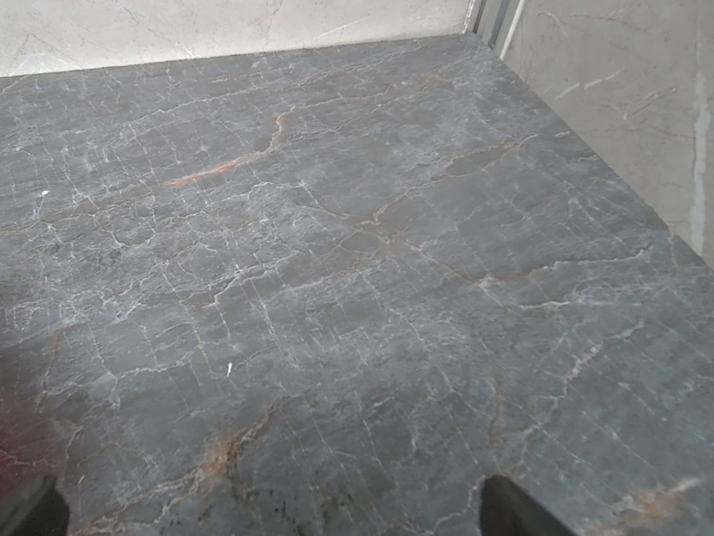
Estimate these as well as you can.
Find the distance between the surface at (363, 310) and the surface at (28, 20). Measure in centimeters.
38.3 cm.
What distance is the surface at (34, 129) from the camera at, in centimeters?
28.0 cm.
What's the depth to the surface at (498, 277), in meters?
0.248 m.
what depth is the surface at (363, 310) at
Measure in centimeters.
22.4 cm.
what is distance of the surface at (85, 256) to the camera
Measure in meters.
0.220 m.
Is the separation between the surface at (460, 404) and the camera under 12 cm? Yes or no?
No.
